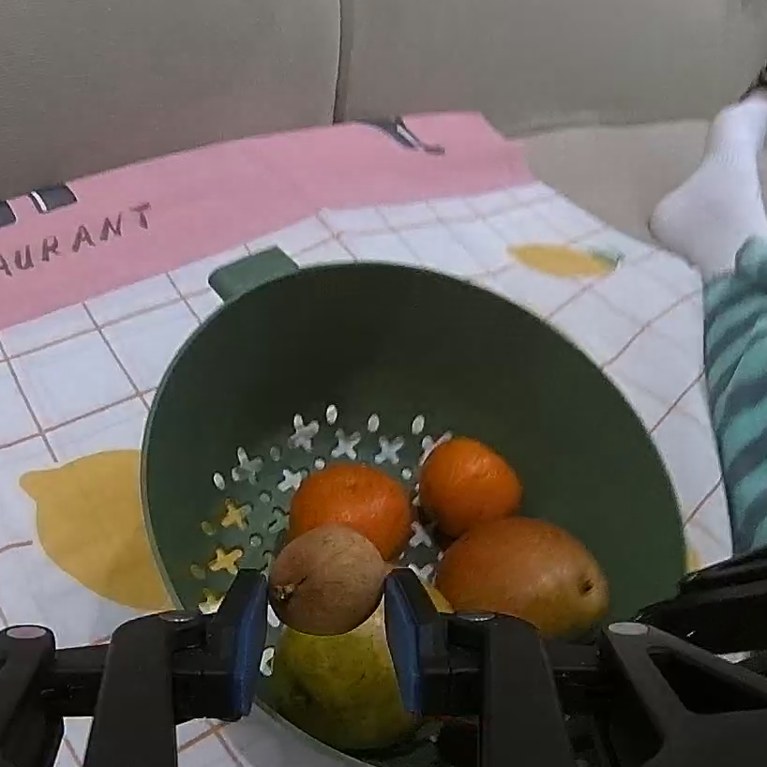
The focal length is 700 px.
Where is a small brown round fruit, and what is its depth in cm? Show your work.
Location: (327, 578)
Edges: (283, 624), (368, 540)
Apparent size = sqrt((368 - 283)^2 + (624 - 540)^2) = 120 px
Physical size: about 2.5 cm
Depth = focal length * physical size / apparent size = 700 * 2.5 / 120 = 14.6 cm
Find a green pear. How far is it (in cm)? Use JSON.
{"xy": [345, 682], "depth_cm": 19.9}
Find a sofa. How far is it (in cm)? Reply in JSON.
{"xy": [48, 11], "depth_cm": 34.5}
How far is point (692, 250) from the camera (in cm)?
49.3
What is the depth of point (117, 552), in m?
0.26
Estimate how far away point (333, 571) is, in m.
0.14
